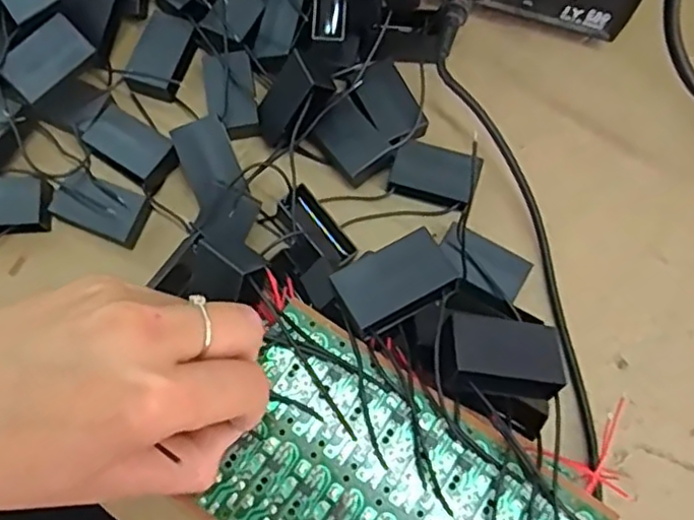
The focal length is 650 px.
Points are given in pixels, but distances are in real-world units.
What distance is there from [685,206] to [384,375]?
0.222 m

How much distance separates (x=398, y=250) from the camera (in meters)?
0.284

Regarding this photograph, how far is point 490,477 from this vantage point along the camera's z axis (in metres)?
0.268

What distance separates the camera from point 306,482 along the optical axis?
0.868 feet

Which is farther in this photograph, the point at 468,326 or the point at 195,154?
the point at 195,154

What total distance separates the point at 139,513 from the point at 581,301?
0.260 m

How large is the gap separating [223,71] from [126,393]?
0.241m

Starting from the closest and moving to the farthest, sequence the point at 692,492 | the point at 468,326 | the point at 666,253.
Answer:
1. the point at 468,326
2. the point at 692,492
3. the point at 666,253

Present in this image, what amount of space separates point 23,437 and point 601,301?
298mm

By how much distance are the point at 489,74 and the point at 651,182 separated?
0.113 meters

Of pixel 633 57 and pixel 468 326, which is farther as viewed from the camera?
pixel 633 57

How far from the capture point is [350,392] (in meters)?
0.276

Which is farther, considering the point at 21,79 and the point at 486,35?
the point at 486,35

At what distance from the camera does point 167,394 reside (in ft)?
0.624

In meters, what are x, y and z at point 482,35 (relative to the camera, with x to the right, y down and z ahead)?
(0.083, -0.139, 0.407)

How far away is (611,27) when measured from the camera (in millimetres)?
388

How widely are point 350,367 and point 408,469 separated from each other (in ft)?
0.157

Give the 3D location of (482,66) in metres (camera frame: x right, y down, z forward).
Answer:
(0.082, -0.118, 0.401)

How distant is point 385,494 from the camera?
264 mm

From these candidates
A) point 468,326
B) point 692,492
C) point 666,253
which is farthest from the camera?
point 666,253

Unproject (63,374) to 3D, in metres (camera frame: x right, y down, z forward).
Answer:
(-0.084, 0.034, 0.188)

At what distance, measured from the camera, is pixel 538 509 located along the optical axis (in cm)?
26.4

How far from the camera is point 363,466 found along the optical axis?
267 mm
